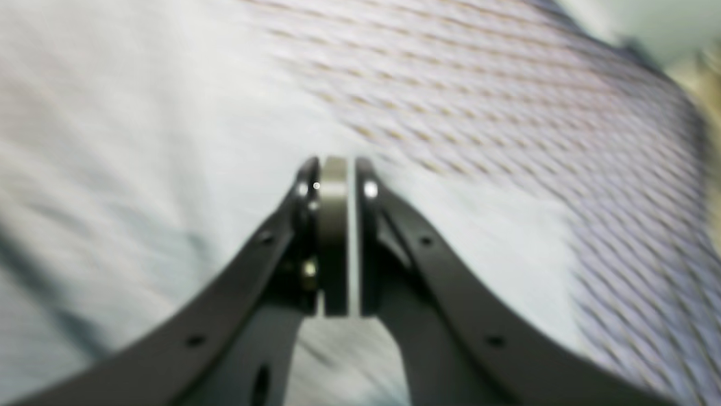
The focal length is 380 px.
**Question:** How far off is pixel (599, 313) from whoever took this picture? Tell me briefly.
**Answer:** Measured from the camera, pixel (599, 313) is 30.6 centimetres away.

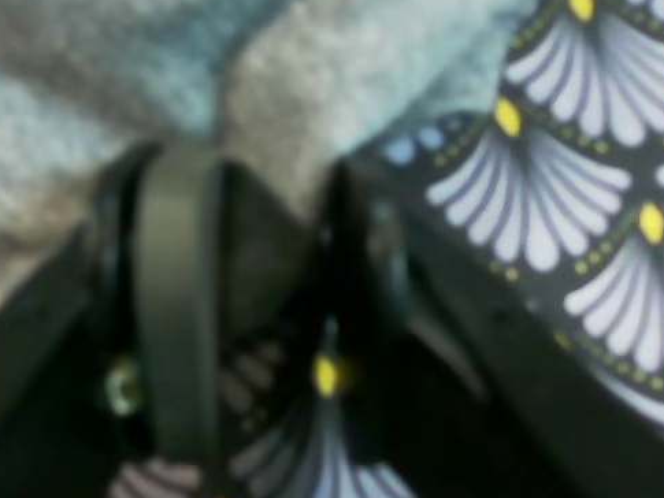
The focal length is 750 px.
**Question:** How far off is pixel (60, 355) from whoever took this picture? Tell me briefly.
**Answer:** Measured from the camera, pixel (60, 355) is 7.8 centimetres away.

